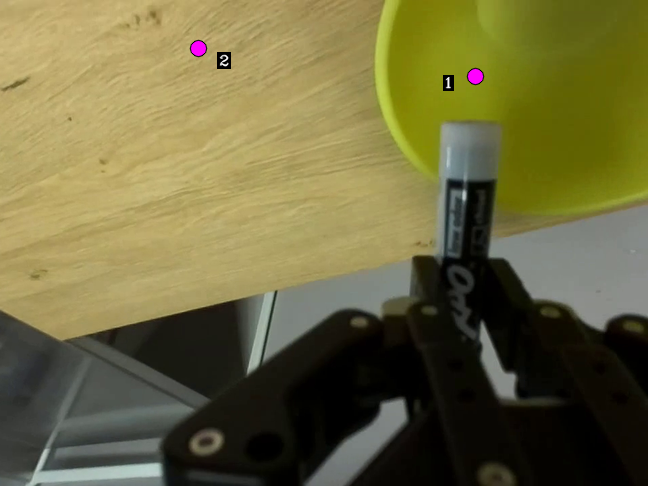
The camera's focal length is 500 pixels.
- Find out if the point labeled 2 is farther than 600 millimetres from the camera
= Nope.
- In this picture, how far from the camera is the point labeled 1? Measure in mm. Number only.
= 253
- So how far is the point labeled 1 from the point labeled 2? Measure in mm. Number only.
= 153
